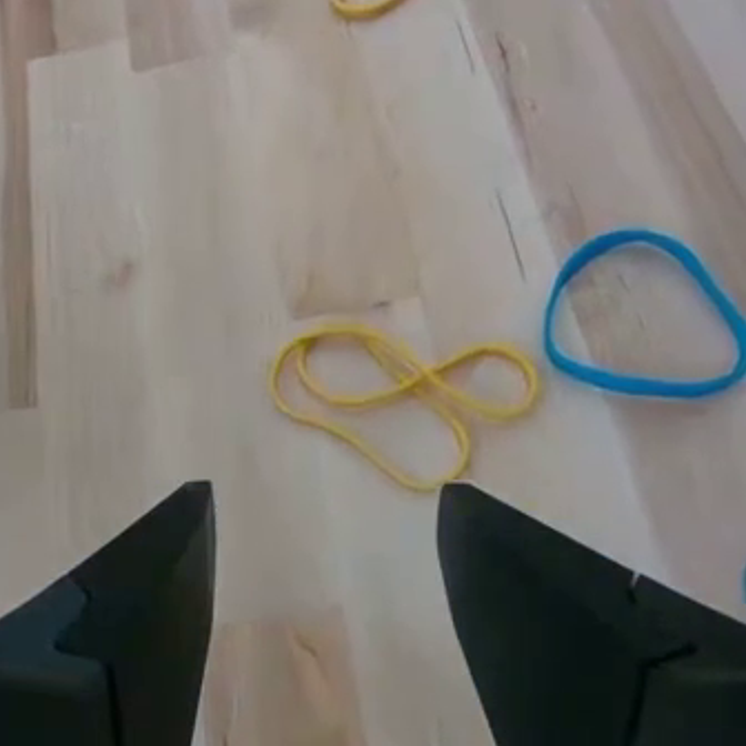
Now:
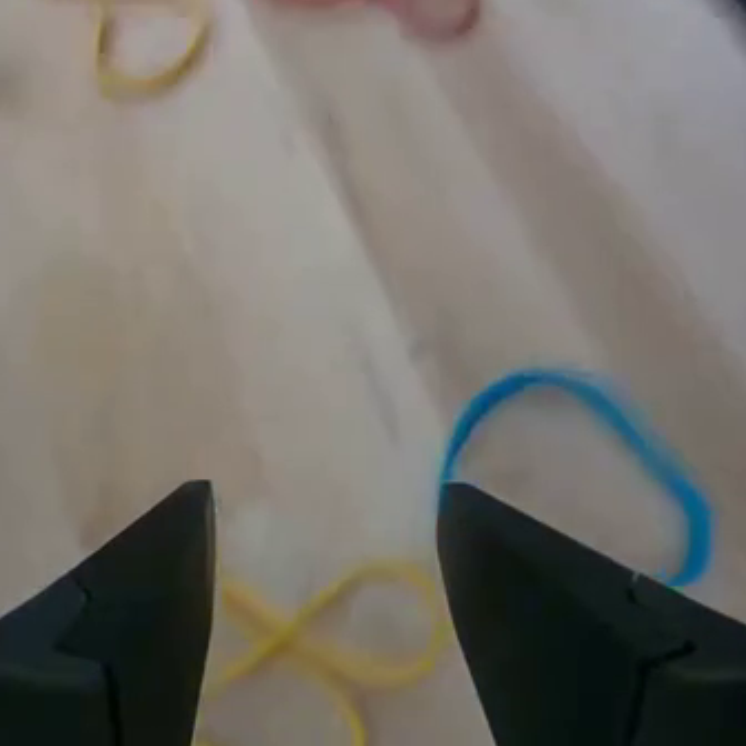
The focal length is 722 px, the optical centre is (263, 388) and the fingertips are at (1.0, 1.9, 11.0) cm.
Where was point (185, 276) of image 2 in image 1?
[381, 149]
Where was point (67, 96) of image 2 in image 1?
[308, 19]
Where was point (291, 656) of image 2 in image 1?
[427, 390]
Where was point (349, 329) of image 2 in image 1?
[496, 196]
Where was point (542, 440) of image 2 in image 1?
[634, 279]
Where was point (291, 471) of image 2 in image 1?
[443, 280]
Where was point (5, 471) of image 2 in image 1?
[245, 263]
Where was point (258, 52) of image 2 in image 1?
out of view
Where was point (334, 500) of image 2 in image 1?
[471, 302]
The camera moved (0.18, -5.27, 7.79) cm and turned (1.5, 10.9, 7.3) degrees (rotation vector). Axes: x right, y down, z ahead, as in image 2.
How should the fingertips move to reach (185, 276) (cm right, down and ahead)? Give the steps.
Match in image 1: (381, 149)
Lens distortion: small
Without the rotation = (381, 149) rotated by (-1.5, -10.9, -7.3) degrees = (213, 168)
Shift in y = 168 - 276 = -108 px
Pixels from centre = 168 - 388 = -220 px
Depth = (focal length * move down - pixels from centre * move ahead) / shift = (722 * (-5.27) - (-220) * 7.79) / (-108) = (-3804.94 - (-1713.8)) / (-108) = -2091.14 / (-108) = 19.4 cm
Right of the camera = (x - centre x) * depth / focal length = (185 - 263) * 19.4 / 722 = -2.1 cm
Down from the camera = (y - centre y) * depth / focal length = (276 - 388) * 19.4 / 722 = -3.0 cm
From the fingertips = (right, down, depth) - fingertips = (-2.1, -3.0, 19.4) - (1.0, 1.9, 11.0) = (-3.1, -4.9, 8.4) cm
Between the fingers? no
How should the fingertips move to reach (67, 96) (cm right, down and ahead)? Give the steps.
Match in image 1: (308, 19)
Lens distortion: small
Without the rotation = (308, 19) rotated by (-1.5, -10.9, -7.3) degrees = (124, 44)
Shift in x = 124 - 67 = 57 px
Pixels from centre = 124 - 263 = -139 px
Depth = (focal length * move right - pixels from centre * move ahead) / shift = (722 * 0.18 - (-139) * 7.79) / 57 = (129.96 - (-1082.81)) / 57 = 1212.77 / 57 = 21.3 cm
Right of the camera = (x - centre x) * depth / focal length = (67 - 263) * 21.3 / 722 = -5.8 cm
Down from the camera = (y - centre y) * depth / focal length = (96 - 388) * 21.3 / 722 = -8.6 cm
From the fingertips = (right, down, depth) - fingertips = (-5.8, -8.6, 21.3) - (1.0, 1.9, 11.0) = (-6.8, -10.5, 10.3) cm
Between the fingers? no
